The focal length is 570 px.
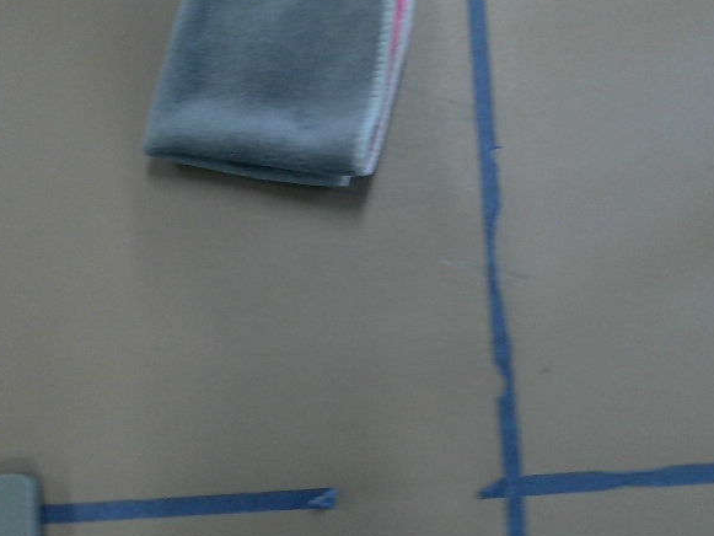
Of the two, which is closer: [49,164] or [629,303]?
[629,303]

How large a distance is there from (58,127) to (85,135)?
0.058 feet

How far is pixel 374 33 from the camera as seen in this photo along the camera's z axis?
30.0 cm

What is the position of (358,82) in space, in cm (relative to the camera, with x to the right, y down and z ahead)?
(0.1, -9.6, 29.7)

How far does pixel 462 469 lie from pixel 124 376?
0.614 feet

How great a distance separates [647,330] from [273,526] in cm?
21.9

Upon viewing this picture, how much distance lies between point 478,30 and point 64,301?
0.914ft

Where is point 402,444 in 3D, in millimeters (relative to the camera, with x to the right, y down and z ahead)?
(24, 92, 295)

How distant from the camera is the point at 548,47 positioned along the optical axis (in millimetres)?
318

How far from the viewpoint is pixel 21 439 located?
309mm

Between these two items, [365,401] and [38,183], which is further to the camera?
[38,183]

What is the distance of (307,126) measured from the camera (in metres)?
0.292

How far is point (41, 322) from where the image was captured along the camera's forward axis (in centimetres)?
31.8

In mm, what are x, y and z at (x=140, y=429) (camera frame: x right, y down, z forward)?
(-116, 87, 305)

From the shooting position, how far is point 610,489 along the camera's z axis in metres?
0.284

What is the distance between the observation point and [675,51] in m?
0.313

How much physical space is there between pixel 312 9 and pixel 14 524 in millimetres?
314

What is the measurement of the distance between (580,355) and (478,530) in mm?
103

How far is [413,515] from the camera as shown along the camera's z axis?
28.9 centimetres

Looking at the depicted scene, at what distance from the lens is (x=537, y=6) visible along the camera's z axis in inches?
12.68

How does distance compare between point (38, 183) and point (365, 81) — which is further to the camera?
point (38, 183)
